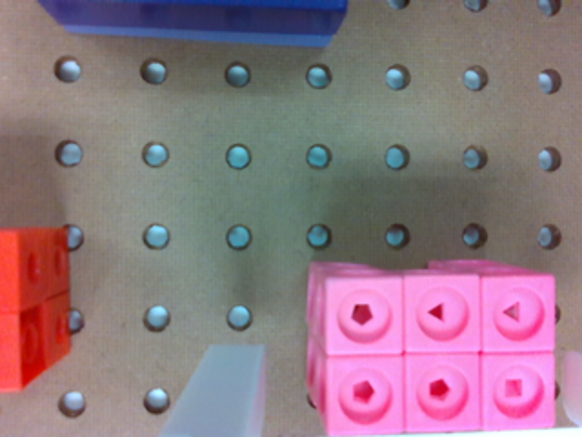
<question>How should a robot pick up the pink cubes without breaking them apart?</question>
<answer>Grip opposite sides gently and lift evenly.</answer>
<question>Next, the distance between the point at (550, 377) and the point at (2, 232). I need it in centimetres.</question>
<answer>Roughly 13.9 centimetres.</answer>
<question>What's the distance between the point seen at (31, 304) and the pink block seen at (433, 359), in centimetres?</question>
<answer>~10.1 centimetres</answer>
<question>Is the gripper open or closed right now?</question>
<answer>Open.</answer>
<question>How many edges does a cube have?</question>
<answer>Twelve.</answer>
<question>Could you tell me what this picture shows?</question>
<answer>A close view of a brown pegboard surface with pink cubes joined together at the lower right, red-orange cubes at the left edge, a blue object at the top, and pale gripper fingers at the bottom.</answer>
